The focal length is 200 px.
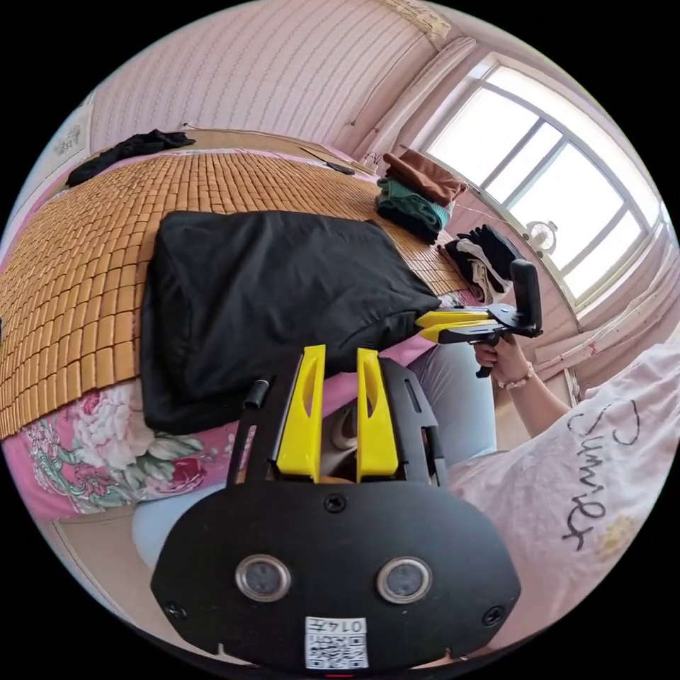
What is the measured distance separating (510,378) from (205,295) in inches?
17.62

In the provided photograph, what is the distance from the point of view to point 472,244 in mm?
573

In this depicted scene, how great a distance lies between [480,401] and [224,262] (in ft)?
1.810

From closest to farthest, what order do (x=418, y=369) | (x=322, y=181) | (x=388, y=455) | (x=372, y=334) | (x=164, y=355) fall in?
(x=388, y=455)
(x=164, y=355)
(x=372, y=334)
(x=418, y=369)
(x=322, y=181)

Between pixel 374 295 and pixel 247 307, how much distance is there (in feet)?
0.635

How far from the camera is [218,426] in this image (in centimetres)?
15.3

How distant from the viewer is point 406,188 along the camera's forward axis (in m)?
0.538

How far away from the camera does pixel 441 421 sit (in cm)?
40.2

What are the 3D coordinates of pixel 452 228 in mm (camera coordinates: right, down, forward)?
(963, -1042, 1415)

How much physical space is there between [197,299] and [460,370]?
513 mm

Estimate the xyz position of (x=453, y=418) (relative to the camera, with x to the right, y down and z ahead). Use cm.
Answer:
(24.7, 16.0, 38.8)

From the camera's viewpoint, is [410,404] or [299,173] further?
[299,173]

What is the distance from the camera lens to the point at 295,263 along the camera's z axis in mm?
264

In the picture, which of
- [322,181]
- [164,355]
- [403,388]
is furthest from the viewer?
[322,181]

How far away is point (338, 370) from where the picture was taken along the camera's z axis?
9.08 inches

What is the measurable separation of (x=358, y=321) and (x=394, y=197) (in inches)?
22.65

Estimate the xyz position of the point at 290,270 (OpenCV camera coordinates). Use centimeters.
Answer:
(-7.1, -10.4, 25.5)

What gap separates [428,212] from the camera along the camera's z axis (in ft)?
1.776

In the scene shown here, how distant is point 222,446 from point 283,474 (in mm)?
147

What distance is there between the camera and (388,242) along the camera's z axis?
0.421 meters

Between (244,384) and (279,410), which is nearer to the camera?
(279,410)

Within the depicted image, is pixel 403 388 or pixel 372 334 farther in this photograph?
pixel 372 334

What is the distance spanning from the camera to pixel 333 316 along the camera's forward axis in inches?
9.91
